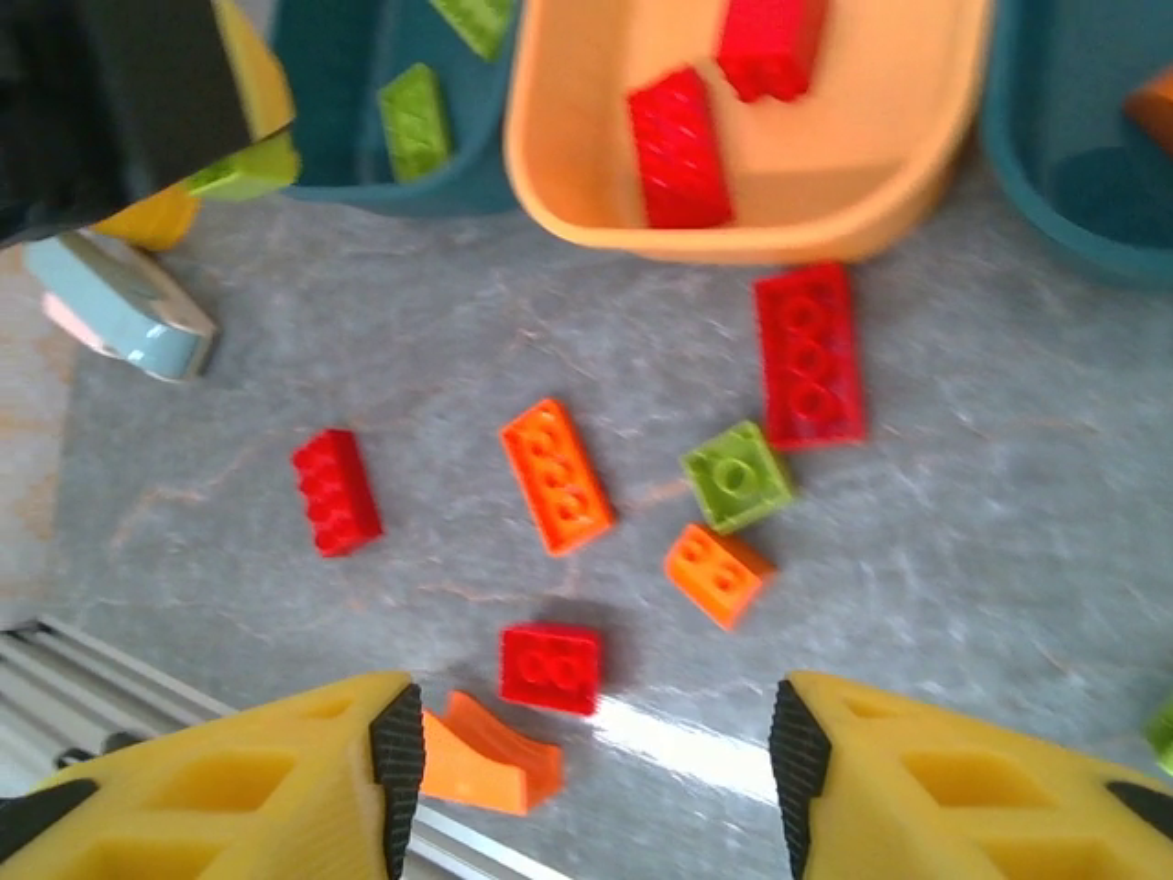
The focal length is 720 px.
[request] If this photo were printed on clear film and viewed from the front, would the long red brick near (809, 352) be on the left or right of the small red brick near (550, 666)?
A. right
B. left
[reply] A
[request] If the robot shifts sideways to the camera's right, does it go away from or toward the long red brick near (809, 352)?
A. away from
B. toward
[reply] B
